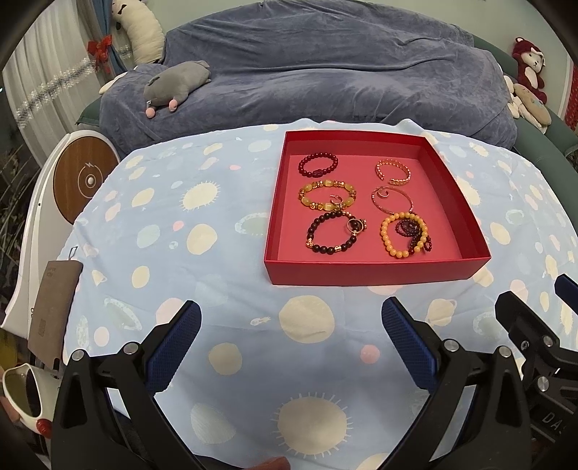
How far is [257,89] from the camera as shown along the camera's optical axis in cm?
79.8

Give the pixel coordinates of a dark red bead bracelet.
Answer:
[318,164]

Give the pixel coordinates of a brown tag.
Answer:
[51, 311]

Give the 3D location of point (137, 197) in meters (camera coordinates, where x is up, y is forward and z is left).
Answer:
(0.071, 0.353, 0.293)

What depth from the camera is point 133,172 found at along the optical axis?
0.42 metres

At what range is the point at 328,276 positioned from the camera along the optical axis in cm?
20.3

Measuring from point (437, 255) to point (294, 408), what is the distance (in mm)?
230

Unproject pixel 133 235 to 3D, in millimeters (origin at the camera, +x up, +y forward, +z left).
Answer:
(-1, 294, 251)

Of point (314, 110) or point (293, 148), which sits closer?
point (293, 148)

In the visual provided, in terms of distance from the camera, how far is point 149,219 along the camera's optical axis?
0.31 metres

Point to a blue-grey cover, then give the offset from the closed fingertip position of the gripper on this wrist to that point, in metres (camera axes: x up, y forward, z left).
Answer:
(325, 72), offset (0.815, 0.721, -0.173)

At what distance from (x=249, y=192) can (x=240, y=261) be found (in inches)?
4.55

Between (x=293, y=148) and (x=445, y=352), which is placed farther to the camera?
(x=293, y=148)

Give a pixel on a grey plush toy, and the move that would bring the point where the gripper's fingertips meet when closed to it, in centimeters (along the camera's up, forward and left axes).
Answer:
(177, 85), offset (73.4, 63.6, 52.3)

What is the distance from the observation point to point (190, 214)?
0.30 m

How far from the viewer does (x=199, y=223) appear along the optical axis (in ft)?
0.96

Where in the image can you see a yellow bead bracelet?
[397,235]

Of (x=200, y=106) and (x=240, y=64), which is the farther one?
(x=240, y=64)

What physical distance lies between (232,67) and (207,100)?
452mm

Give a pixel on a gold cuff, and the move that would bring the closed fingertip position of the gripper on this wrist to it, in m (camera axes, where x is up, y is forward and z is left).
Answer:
(394, 171), offset (0.137, 0.191, -0.169)

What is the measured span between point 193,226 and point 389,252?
0.842 ft

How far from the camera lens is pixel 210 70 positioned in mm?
1023

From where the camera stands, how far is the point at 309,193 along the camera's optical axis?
30.5 cm
